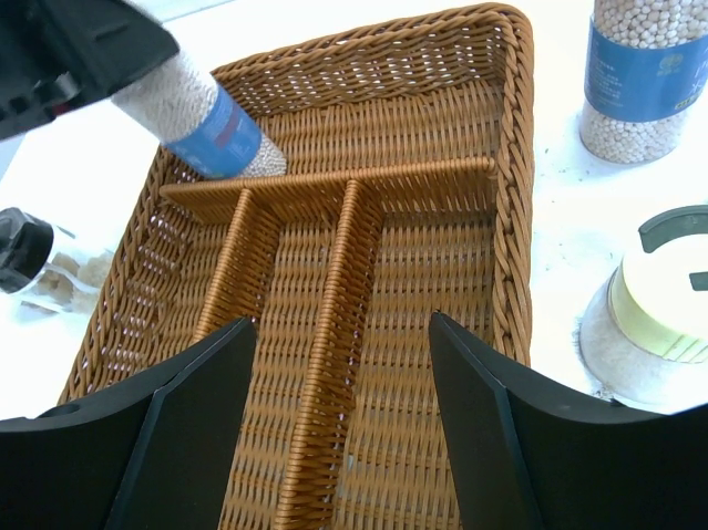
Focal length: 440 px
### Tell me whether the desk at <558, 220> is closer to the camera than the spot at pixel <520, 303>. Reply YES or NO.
NO

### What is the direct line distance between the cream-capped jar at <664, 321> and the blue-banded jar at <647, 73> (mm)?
They're about 137 millimetres apart.

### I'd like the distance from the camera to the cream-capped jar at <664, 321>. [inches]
It's about 5.4 inches away.

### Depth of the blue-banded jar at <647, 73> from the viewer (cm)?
Somewhere near 20.7 centimetres.

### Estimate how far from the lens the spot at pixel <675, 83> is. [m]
It's about 0.210 metres away.

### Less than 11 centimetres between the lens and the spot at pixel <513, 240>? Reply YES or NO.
NO

